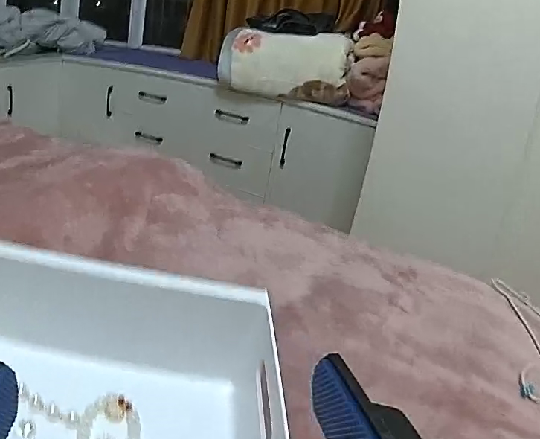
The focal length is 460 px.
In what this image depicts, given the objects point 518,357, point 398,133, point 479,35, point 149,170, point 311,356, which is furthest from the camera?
point 398,133

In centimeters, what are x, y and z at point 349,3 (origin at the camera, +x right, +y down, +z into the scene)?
(35.8, -86.0, 168.7)

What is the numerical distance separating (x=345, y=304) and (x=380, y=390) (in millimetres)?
133

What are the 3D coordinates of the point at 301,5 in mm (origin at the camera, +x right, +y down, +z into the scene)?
(181, -958, 1912)

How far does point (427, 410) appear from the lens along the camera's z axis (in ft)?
1.31

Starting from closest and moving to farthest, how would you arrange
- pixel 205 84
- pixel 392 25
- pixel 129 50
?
1. pixel 392 25
2. pixel 205 84
3. pixel 129 50

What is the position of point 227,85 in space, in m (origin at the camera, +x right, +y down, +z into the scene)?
(-0.137, -0.468, 1.548)

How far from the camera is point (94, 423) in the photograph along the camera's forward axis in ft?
1.03

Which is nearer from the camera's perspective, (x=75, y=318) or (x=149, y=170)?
(x=75, y=318)

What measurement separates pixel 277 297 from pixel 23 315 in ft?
0.94

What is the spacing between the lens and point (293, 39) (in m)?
1.46

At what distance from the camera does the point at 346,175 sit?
1531mm

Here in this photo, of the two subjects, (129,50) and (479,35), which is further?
(129,50)

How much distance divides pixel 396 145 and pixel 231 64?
68.0 cm

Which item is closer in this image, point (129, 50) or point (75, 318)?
point (75, 318)

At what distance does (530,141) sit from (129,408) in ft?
3.52

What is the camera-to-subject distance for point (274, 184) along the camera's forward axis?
5.406 ft

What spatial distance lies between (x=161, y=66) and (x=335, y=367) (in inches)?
71.89

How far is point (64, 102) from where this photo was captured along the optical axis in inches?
73.93

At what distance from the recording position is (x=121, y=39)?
2397 millimetres

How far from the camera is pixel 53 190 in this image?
0.54m

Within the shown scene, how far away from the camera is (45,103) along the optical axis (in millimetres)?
1804

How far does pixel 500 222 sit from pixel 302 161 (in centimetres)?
72.1
